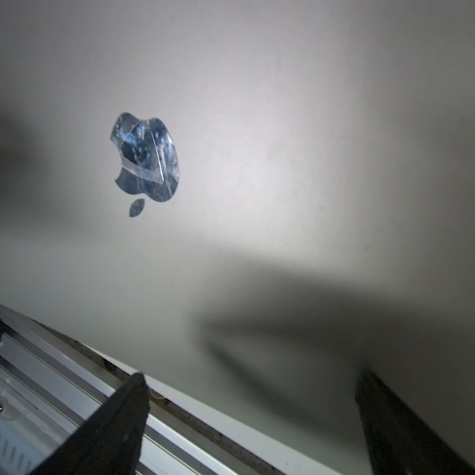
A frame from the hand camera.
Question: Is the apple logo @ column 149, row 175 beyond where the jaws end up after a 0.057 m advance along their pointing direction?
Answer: No

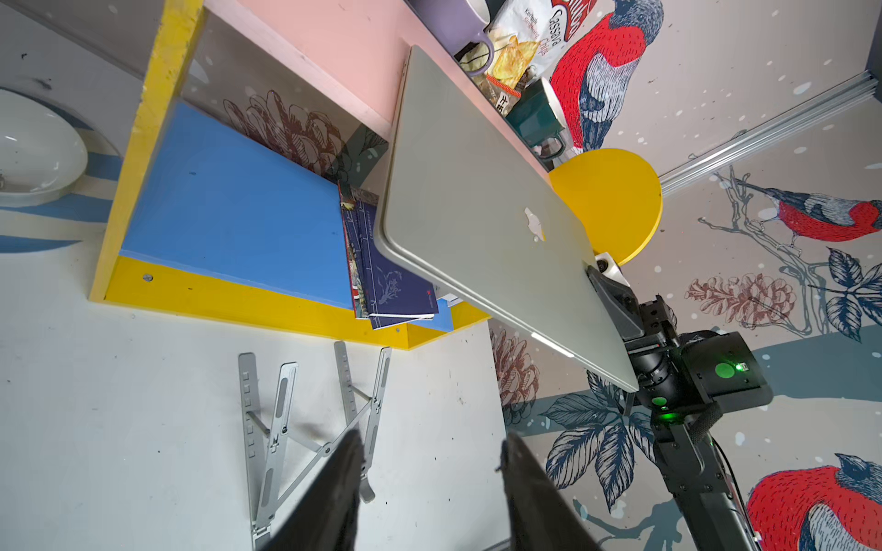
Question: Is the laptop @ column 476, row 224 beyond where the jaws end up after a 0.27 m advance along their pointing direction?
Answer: No

